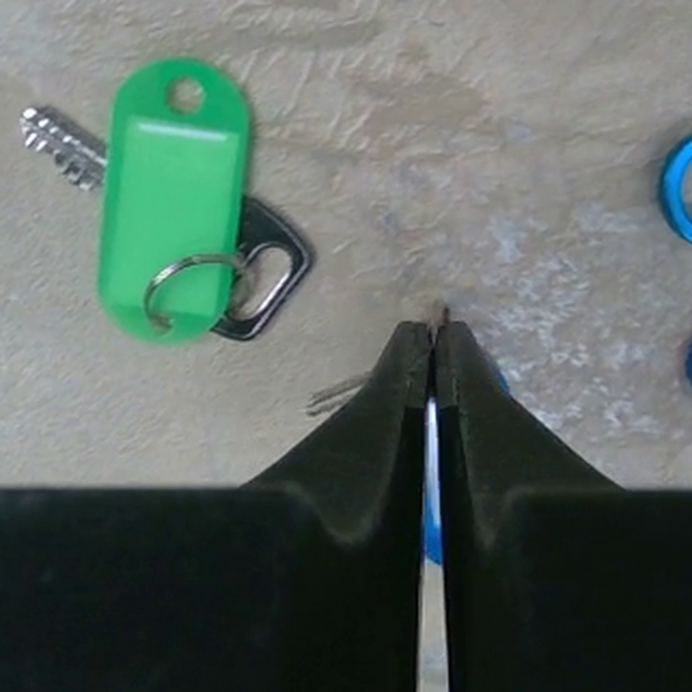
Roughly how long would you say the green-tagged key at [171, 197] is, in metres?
Somewhere around 0.048 m.

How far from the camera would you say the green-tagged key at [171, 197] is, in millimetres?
Looks like 140 mm.

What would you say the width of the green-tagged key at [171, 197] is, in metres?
Maybe 0.022 m.

